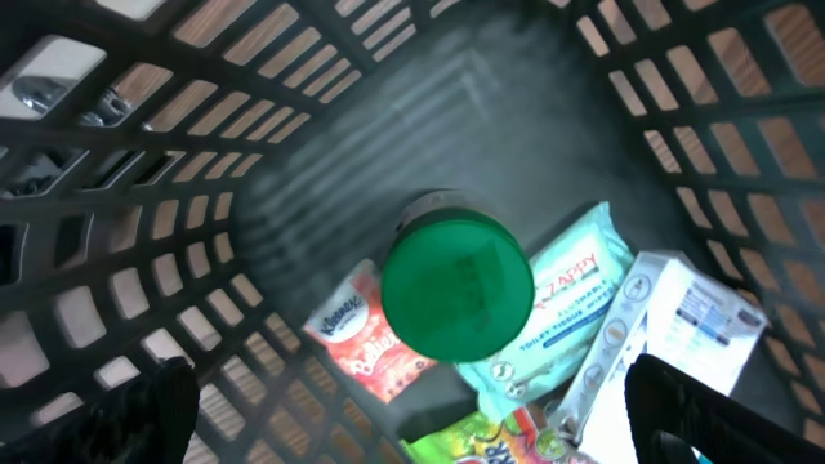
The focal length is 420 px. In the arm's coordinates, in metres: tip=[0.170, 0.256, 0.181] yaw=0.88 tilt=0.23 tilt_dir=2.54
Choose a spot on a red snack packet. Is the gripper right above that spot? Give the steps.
Red snack packet: at (355, 340)
Going straight down, the gripper lands at: (416, 272)
Gap right in the picture ~ -0.036 m
Gap up in the picture ~ -0.062 m
Picture right, in the arm's axes = (cos(yaw), sin(yaw)) = (cos(0.88), sin(0.88)) = (0.637, 0.771)
Picture up, in the arm's axes = (-sin(yaw), cos(yaw)) = (-0.771, 0.637)
Move = gap right * picture right + gap up * picture up = -0.036 * (0.637, 0.771) + (-0.062) * (-0.771, 0.637) = (0.025, -0.067) m
Target = tip + move = (0.170, 0.256) + (0.025, -0.067) = (0.195, 0.189) m
Length of the move = sqrt(0.025**2 + (-0.067)**2) = 0.072 m
Lined up (within 0.02 m)? 0.072 >= 0.02, so no
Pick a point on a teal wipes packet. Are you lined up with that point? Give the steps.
Teal wipes packet: at (575, 290)
Going straight down, the gripper lands at: (416, 272)
Gap right in the picture ~ 0.090 m
Gap up in the picture ~ -0.031 m
Picture right, in the arm's axes = (cos(yaw), sin(yaw)) = (cos(0.88), sin(0.88)) = (0.637, 0.771)
Picture up, in the arm's axes = (-sin(yaw), cos(yaw)) = (-0.771, 0.637)
Move = gap right * picture right + gap up * picture up = 0.090 * (0.637, 0.771) + (-0.031) * (-0.771, 0.637) = (0.081, 0.050) m
Target = tip + move = (0.170, 0.256) + (0.081, 0.050) = (0.251, 0.306) m
Length of the move = sqrt(0.081**2 + 0.050**2) = 0.095 m
Lined up (within 0.02 m)? 0.095 >= 0.02, so no
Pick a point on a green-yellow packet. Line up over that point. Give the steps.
Green-yellow packet: at (496, 442)
Going straight down, the gripper lands at: (416, 272)
Gap right in the picture ~ 0.050 m
Gap up in the picture ~ -0.130 m
Picture right, in the arm's axes = (cos(yaw), sin(yaw)) = (cos(0.88), sin(0.88)) = (0.637, 0.771)
Picture up, in the arm's axes = (-sin(yaw), cos(yaw)) = (-0.771, 0.637)
Move = gap right * picture right + gap up * picture up = 0.050 * (0.637, 0.771) + (-0.130) * (-0.771, 0.637) = (0.132, -0.044) m
Target = tip + move = (0.170, 0.256) + (0.132, -0.044) = (0.302, 0.212) m
Length of the move = sqrt(0.132**2 + (-0.044)**2) = 0.139 m
Lined up before moving (within 0.02 m)? 0.139 >= 0.02, so no
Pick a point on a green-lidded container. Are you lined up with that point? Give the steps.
Green-lidded container: at (459, 290)
Going straight down, the gripper lands at: (416, 272)
Gap right in the picture ~ 0.018 m
Gap up in the picture ~ -0.007 m
Picture right, in the arm's axes = (cos(yaw), sin(yaw)) = (cos(0.88), sin(0.88)) = (0.637, 0.771)
Picture up, in the arm's axes = (-sin(yaw), cos(yaw)) = (-0.771, 0.637)
Move = gap right * picture right + gap up * picture up = 0.018 * (0.637, 0.771) + (-0.007) * (-0.771, 0.637) = (0.017, 0.009) m
Target = tip + move = (0.170, 0.256) + (0.017, 0.009) = (0.187, 0.265) m
Length of the move = sqrt(0.017**2 + 0.009**2) = 0.019 m
Lined up (within 0.02 m)? 0.019 < 0.02, so yes
